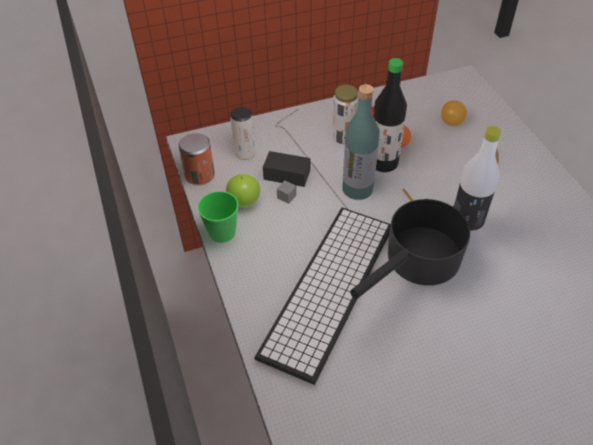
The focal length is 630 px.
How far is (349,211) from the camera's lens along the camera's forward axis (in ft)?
4.852

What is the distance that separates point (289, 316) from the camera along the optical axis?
4.238 feet

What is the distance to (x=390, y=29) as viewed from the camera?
1995 mm

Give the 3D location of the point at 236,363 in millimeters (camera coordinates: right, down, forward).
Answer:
(-198, 469, 2124)

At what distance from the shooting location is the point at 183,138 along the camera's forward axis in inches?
59.36

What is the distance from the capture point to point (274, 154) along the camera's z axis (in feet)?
5.126

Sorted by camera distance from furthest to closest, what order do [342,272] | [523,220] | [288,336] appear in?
1. [523,220]
2. [342,272]
3. [288,336]

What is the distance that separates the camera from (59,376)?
82.94 inches

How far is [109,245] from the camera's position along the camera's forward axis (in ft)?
8.067

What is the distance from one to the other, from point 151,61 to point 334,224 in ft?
2.464

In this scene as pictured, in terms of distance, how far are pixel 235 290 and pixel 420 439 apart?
484 millimetres

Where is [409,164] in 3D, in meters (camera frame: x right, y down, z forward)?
(0.288, -0.147, 1.598)

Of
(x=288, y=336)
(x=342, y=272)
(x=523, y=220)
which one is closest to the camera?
(x=288, y=336)

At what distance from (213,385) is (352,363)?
95.2cm

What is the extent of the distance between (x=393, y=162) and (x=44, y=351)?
136.9cm

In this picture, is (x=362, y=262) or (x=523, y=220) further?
(x=523, y=220)

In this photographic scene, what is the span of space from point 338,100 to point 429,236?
40.2 cm

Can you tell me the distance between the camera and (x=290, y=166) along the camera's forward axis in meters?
1.534

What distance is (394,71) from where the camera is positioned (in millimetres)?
1378

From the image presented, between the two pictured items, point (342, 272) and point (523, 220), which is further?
point (523, 220)

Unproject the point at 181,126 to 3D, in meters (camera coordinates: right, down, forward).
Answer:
(-0.358, -0.298, 1.994)

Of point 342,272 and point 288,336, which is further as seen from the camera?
point 342,272

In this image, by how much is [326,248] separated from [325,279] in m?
0.084
